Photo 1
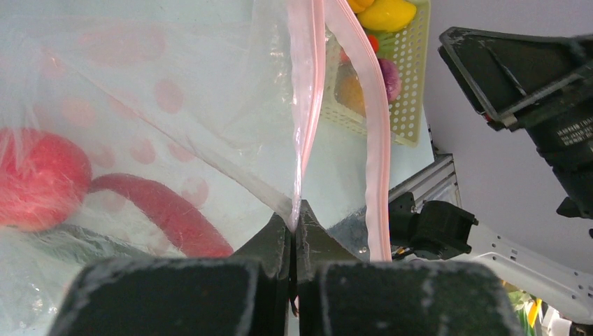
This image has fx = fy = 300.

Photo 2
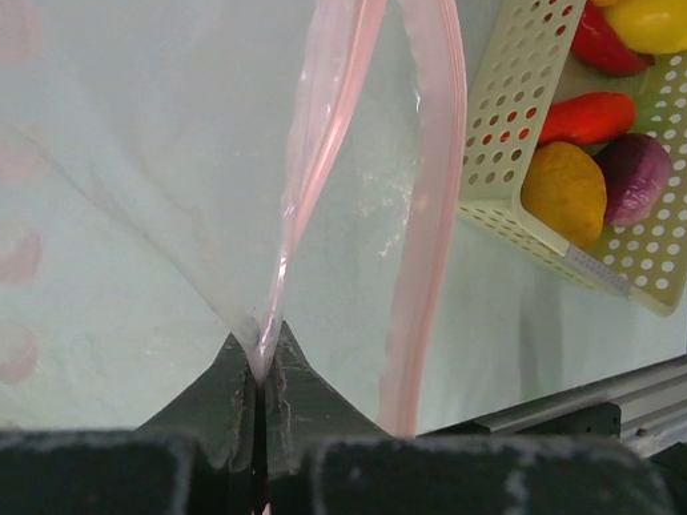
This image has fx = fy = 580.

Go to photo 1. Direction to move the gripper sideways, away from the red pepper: right.
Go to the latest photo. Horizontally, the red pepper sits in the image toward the right.
